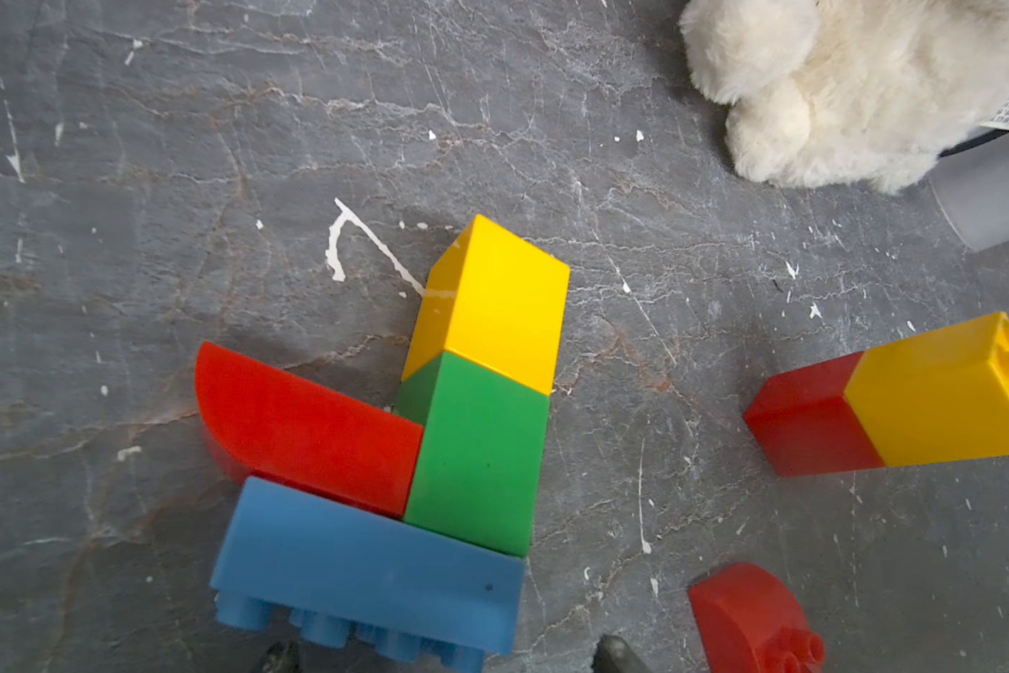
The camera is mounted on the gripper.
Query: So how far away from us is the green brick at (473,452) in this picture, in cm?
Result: ~11.2 cm
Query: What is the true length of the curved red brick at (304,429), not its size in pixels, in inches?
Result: ~1.7 in
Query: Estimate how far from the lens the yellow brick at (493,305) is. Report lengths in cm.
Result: ~12.3 cm
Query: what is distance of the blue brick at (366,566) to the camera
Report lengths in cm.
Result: ~9.5 cm
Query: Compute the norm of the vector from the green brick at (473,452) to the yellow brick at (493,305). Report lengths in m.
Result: ~0.036 m
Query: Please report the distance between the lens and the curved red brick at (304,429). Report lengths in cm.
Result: ~9.6 cm
